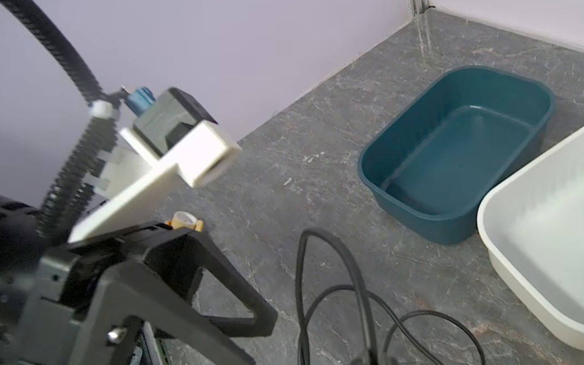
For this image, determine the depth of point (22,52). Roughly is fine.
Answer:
roughly 0.59 meters
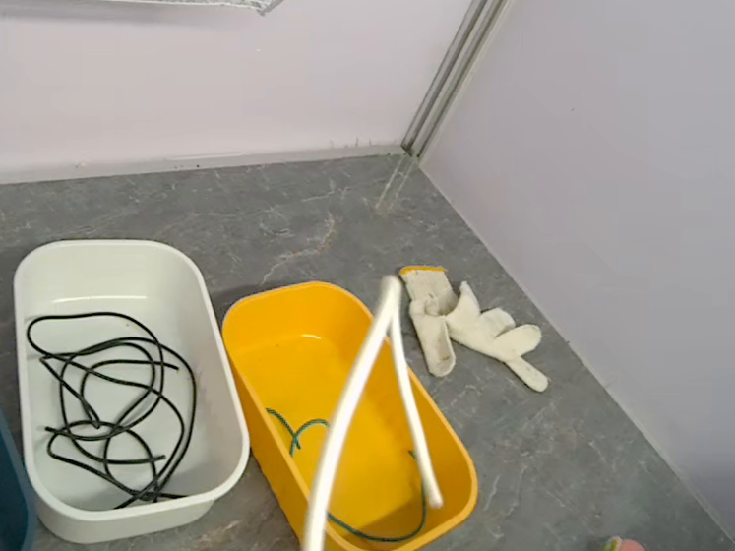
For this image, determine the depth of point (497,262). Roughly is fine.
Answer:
roughly 0.94 meters
